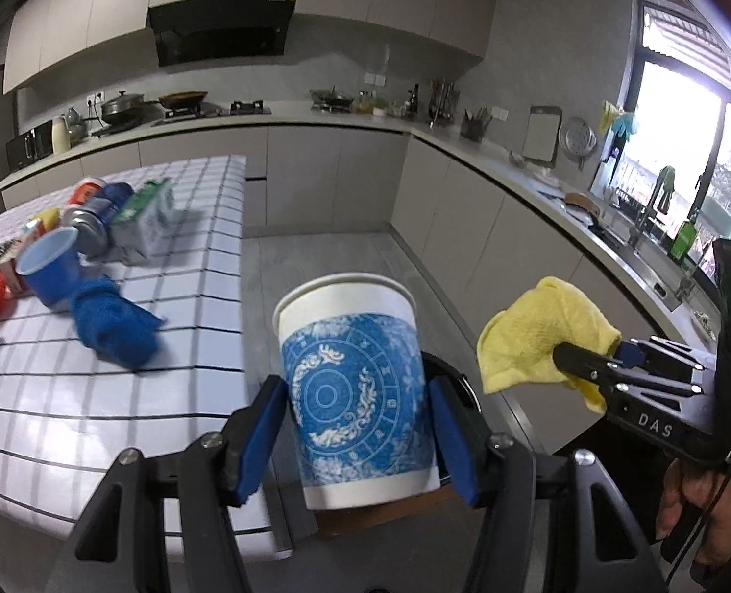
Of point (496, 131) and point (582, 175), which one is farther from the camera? point (496, 131)
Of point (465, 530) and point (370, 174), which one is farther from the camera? point (370, 174)
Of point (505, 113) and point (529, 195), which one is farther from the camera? point (505, 113)
